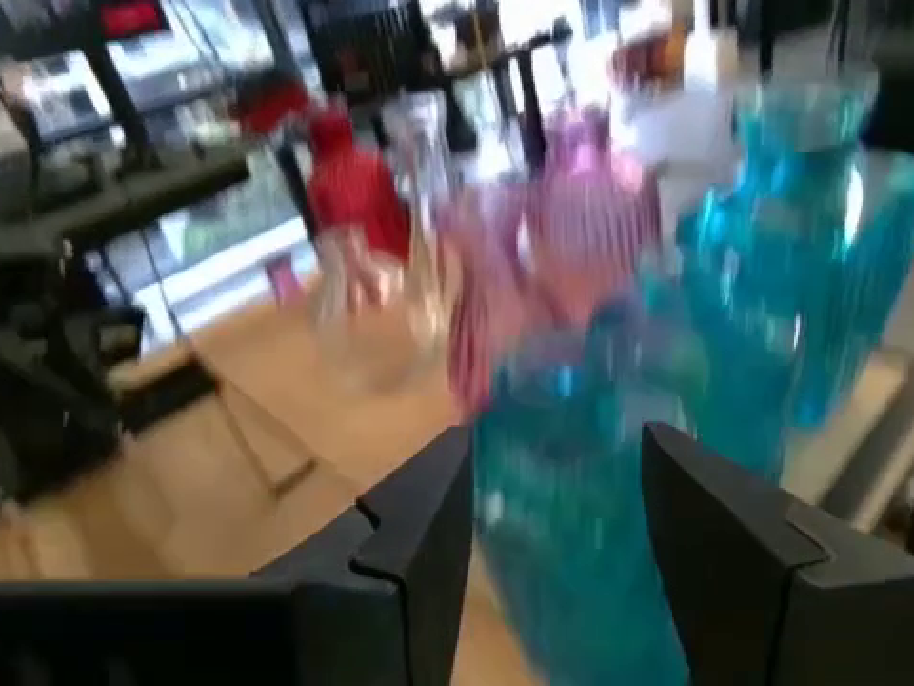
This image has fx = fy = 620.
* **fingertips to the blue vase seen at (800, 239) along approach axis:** 10.5 cm.
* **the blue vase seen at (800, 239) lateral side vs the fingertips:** Right.
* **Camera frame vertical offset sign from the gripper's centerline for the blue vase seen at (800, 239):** Up.
